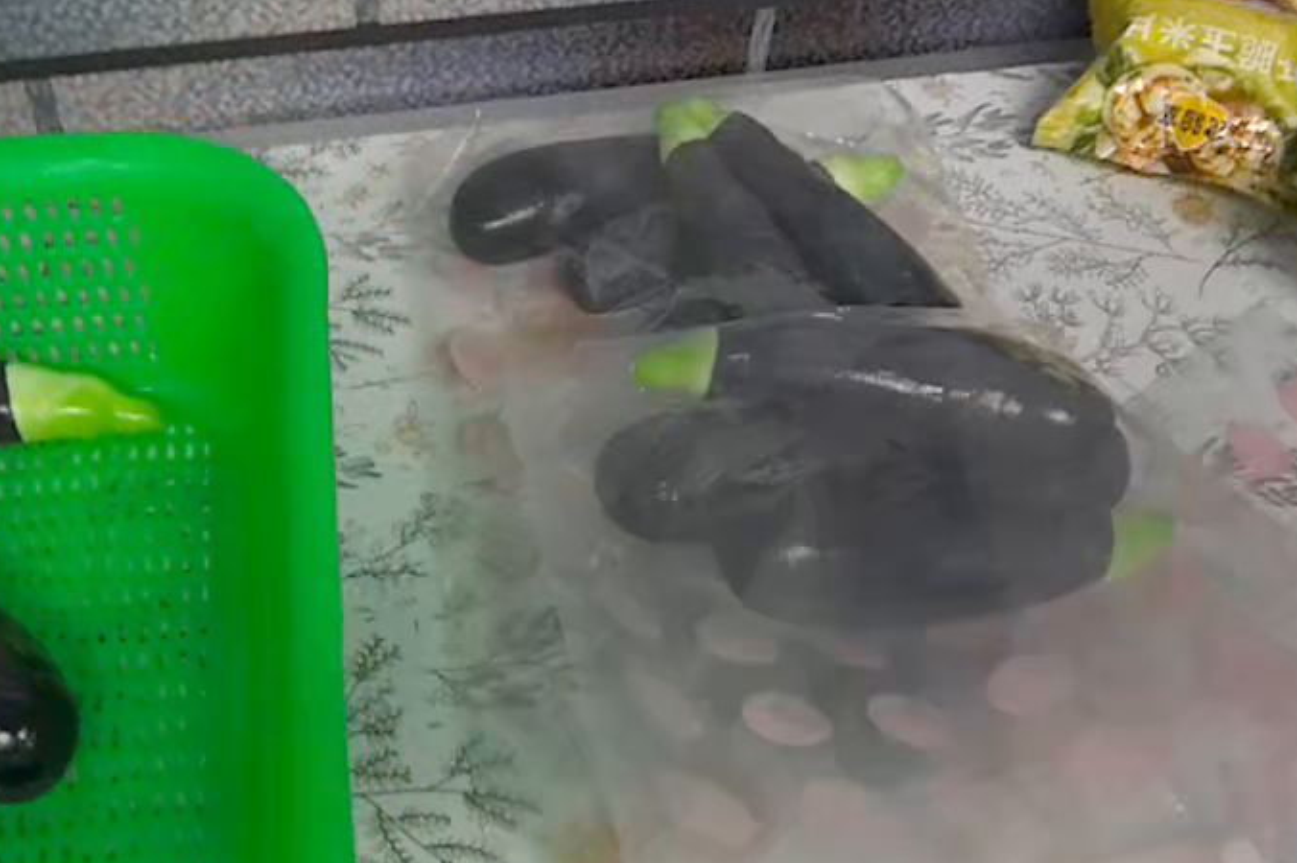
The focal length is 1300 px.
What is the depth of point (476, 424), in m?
0.509
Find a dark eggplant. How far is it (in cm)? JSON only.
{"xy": [540, 198], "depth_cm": 54.2}
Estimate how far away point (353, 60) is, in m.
0.618
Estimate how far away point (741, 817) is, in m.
0.424
